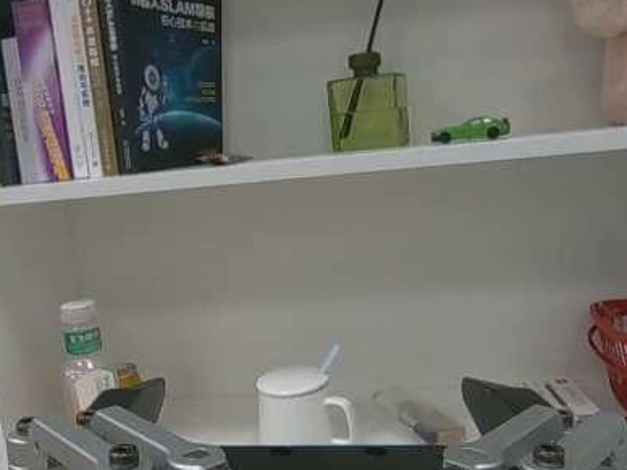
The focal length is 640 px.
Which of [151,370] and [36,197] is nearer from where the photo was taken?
[36,197]

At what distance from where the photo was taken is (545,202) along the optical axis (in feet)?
1.10

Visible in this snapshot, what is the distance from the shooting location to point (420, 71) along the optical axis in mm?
328

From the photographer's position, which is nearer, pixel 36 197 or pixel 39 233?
pixel 36 197

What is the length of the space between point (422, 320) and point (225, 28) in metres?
0.19

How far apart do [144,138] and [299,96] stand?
0.09 m

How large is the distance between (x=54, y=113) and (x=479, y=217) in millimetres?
217

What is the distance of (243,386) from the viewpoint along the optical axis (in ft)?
1.21

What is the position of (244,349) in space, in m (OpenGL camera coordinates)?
(-0.040, -0.066, -0.365)

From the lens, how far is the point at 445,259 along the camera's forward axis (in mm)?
346

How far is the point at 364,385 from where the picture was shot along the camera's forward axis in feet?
1.19

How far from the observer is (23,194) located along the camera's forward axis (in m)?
0.27

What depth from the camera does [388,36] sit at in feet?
1.07

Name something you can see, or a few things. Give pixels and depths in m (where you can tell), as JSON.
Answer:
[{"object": "green-labelled clear bottle", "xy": [88, 354]}, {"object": "white mug", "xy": [296, 406], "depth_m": 0.270}, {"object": "tiny green toy car", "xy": [472, 131], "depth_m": 0.270}]

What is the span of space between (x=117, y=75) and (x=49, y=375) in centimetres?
16.2

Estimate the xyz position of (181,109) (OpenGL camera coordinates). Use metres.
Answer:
(-0.064, 0.061, -0.307)

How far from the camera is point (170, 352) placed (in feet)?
1.21
